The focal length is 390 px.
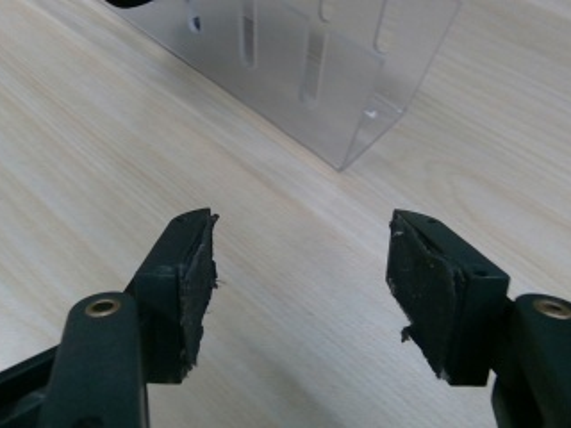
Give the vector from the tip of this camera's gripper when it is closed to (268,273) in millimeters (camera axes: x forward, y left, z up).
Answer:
(61, 11, -20)

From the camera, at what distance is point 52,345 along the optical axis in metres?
0.15

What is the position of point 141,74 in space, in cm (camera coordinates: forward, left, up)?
(23.0, 8.7, 8.5)

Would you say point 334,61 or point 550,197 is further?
point 550,197

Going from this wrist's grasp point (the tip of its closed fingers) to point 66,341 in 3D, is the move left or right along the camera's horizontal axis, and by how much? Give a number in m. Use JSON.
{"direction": "left", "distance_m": 0.037}

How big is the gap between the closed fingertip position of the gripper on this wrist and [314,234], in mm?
75

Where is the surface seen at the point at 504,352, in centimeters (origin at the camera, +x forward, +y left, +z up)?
(7.2, -4.0, -2.5)

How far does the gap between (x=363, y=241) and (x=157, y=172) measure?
10.8 cm

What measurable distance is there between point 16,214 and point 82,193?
30 mm

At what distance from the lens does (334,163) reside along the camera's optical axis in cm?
20.9

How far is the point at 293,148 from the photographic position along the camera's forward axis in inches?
8.40

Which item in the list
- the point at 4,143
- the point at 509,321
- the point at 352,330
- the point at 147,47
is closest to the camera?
the point at 509,321

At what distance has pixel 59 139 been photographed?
19.7 centimetres

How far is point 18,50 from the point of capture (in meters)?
0.23

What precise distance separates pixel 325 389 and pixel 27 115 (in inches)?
8.05

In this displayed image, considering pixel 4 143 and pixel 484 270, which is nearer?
pixel 484 270

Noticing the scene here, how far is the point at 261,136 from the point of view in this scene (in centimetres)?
21.5

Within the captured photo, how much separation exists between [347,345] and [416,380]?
0.099 feet

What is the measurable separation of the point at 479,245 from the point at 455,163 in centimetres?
5.2

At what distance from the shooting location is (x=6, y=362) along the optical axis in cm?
14.1

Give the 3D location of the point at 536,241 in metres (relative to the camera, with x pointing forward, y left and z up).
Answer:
(0.201, -0.127, -0.014)

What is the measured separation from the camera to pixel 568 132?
249 mm

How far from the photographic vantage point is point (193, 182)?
19.3cm

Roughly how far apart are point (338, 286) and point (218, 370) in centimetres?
6.2

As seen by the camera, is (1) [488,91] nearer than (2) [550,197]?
No

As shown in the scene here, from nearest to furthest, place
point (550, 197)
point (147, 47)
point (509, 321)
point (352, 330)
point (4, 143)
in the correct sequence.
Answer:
point (509, 321), point (352, 330), point (4, 143), point (550, 197), point (147, 47)

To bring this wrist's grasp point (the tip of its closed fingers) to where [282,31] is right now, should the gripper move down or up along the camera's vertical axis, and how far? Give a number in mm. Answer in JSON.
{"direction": "up", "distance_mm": 90}
